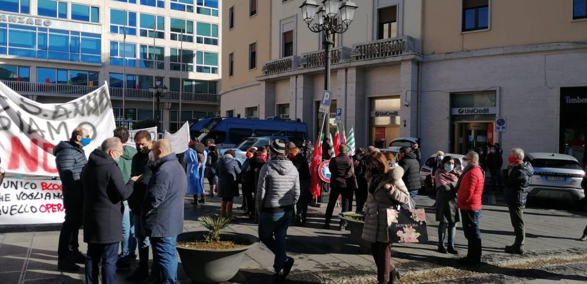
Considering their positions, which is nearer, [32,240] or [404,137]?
[32,240]

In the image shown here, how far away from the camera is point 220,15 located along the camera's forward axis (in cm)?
5023

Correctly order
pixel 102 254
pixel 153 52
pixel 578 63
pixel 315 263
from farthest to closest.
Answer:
pixel 153 52, pixel 578 63, pixel 315 263, pixel 102 254

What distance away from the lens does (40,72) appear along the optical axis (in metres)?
41.6

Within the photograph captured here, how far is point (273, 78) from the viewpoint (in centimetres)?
3084

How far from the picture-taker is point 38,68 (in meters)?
41.4

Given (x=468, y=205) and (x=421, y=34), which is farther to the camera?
(x=421, y=34)

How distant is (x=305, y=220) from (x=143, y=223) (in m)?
5.01

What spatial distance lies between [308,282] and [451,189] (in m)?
2.96

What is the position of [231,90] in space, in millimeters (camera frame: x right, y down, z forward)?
(-5027, -4127, 37519)

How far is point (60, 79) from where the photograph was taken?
139 feet

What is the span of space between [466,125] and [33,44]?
37.1 m

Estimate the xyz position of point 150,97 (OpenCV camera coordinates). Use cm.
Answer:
(-1413, -440, 4559)

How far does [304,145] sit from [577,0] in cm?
1240

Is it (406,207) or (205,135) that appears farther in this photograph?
(205,135)

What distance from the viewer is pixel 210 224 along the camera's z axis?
18.1 ft

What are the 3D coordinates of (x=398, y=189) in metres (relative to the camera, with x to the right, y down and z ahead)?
(1.20, 0.54, 5.30)

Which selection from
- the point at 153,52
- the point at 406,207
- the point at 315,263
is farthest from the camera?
the point at 153,52

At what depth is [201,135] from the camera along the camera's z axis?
20.8m

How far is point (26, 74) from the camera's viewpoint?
41.2 meters

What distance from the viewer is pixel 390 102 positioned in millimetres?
24450

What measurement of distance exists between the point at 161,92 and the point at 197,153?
22974mm

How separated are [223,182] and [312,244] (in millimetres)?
2655
